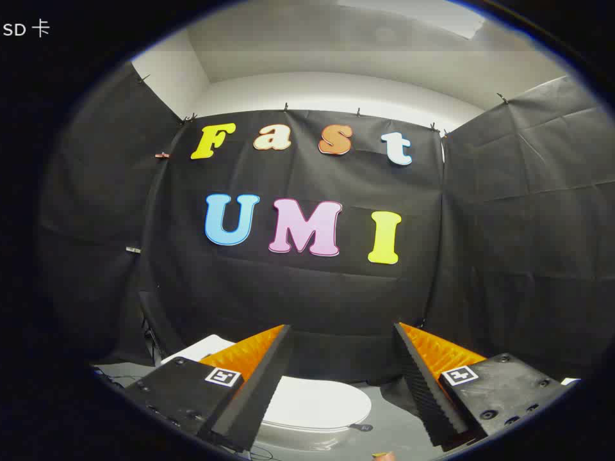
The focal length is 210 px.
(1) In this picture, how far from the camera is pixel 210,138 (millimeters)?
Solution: Around 1181 mm.
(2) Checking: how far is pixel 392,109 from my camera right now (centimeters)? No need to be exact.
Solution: Around 119 cm.
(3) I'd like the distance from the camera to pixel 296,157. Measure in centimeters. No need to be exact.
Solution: Around 112 cm.
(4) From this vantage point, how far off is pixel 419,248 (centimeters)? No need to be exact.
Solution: Around 99 cm.
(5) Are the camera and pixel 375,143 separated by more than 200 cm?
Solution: No.
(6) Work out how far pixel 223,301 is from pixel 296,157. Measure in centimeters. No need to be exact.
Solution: Around 97 cm.
